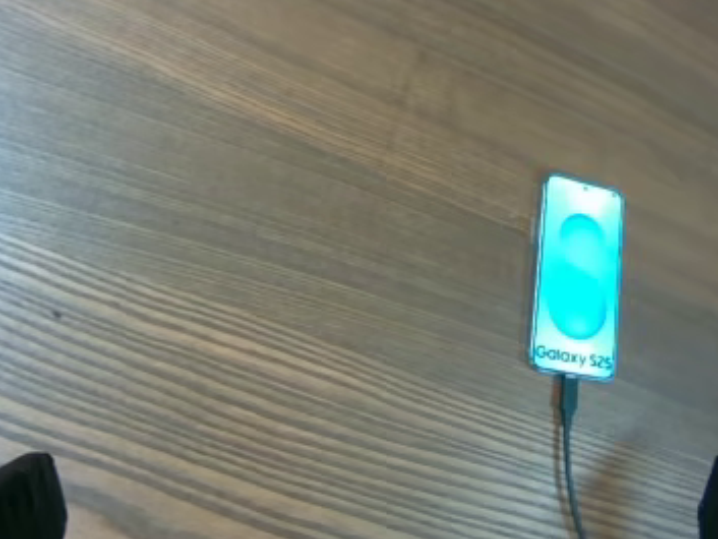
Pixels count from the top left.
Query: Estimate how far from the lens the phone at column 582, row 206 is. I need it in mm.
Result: 493 millimeters
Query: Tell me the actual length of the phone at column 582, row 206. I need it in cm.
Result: 14.1 centimeters
